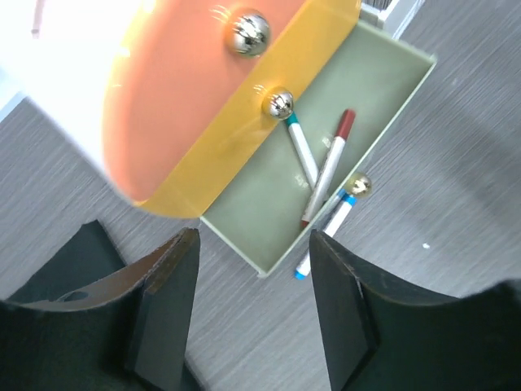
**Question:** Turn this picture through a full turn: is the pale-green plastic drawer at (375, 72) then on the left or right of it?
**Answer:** right

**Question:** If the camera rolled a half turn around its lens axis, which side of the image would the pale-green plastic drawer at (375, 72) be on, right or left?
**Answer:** left

